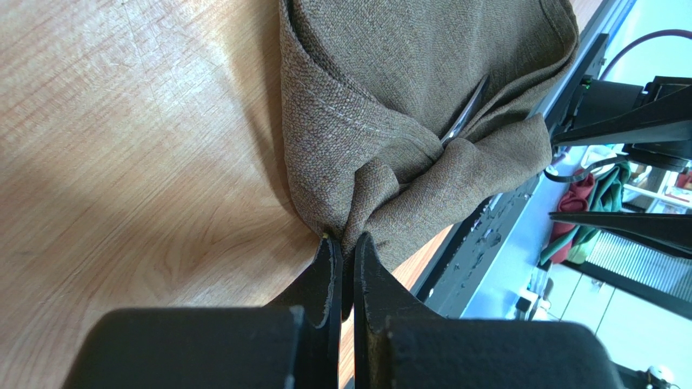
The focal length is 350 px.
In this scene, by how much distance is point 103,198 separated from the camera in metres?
0.086

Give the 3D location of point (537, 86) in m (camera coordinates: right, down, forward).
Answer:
(0.119, -0.071, 0.221)

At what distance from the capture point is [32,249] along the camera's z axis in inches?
3.08

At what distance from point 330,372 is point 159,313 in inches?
1.27

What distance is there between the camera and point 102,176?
84 mm

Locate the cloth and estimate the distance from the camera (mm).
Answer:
[406,97], 155 mm

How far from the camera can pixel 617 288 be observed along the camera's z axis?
3390 mm

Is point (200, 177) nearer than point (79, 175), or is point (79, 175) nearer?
point (79, 175)

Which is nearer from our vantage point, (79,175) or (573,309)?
(79,175)

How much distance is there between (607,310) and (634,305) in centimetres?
23.7

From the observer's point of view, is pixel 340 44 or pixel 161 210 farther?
pixel 340 44

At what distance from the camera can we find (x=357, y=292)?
8.6 cm

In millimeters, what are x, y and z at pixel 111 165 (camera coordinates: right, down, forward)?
(-58, -8, 84)

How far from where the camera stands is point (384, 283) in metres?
0.090

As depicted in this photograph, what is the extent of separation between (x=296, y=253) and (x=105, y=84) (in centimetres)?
9.2

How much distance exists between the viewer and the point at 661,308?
3.202 metres

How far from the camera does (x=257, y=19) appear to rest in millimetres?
98

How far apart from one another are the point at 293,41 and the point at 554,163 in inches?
19.41
